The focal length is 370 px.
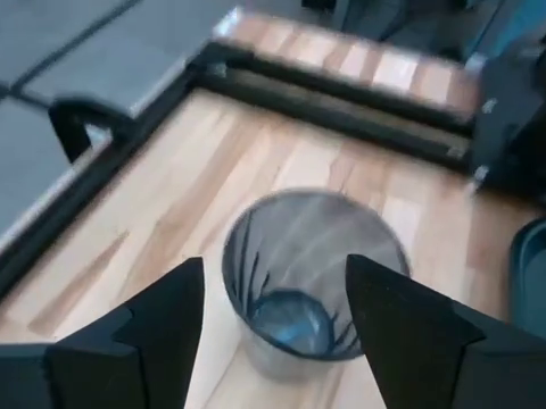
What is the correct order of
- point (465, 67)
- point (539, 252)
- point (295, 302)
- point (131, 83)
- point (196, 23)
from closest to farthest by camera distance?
point (295, 302), point (539, 252), point (465, 67), point (131, 83), point (196, 23)

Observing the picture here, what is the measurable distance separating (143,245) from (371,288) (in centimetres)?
25.4

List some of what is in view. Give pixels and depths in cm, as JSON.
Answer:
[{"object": "cup", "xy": [311, 283], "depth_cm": 27.0}]

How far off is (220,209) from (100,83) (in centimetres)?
190.7

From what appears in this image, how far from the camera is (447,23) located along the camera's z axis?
1.951 meters

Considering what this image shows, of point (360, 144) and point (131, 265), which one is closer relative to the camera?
point (131, 265)

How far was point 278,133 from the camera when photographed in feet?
1.312

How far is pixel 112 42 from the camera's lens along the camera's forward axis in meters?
2.134

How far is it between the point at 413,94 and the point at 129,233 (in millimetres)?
353

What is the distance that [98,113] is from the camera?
348 mm

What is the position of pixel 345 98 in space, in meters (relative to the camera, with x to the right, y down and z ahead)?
(0.080, -0.120, 0.424)

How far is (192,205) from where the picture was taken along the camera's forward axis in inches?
13.19

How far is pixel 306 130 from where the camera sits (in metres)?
0.405

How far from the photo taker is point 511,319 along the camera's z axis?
27.7 centimetres

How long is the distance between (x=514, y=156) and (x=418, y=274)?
0.156 meters

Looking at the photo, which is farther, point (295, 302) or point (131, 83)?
point (131, 83)

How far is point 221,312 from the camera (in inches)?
10.90

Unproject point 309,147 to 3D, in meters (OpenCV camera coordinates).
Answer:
(0.038, -0.060, 0.391)
